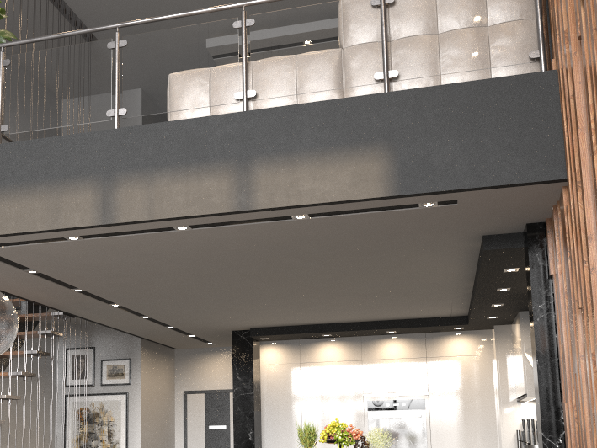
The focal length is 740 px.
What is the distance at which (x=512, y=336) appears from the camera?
806cm

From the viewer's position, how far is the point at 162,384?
9.61 metres

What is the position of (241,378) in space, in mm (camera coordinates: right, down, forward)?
(-665, 1800, 8465)

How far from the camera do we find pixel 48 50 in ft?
16.2

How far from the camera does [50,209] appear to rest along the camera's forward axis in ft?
14.8

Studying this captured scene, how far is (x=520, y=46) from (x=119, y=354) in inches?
253

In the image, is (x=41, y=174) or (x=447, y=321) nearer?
(x=41, y=174)

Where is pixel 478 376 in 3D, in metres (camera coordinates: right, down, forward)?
(2.03, 1.71, 8.30)

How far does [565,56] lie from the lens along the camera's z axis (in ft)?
12.6

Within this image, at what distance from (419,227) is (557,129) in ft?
3.39

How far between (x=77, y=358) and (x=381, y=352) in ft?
12.6

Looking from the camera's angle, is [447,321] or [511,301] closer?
[511,301]

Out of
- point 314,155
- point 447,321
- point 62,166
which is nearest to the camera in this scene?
point 314,155

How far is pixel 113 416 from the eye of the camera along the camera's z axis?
8823 millimetres

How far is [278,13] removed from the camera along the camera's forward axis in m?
4.66

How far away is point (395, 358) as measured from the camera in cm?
852

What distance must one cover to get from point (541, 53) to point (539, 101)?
311 millimetres

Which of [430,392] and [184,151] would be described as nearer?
[184,151]

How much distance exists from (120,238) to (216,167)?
86 centimetres

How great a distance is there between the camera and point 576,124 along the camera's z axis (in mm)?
3584

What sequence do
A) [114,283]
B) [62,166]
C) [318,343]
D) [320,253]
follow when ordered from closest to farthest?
[62,166]
[320,253]
[114,283]
[318,343]

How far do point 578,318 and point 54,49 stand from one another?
141 inches

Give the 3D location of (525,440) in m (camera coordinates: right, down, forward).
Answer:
(2.40, 2.27, 7.68)
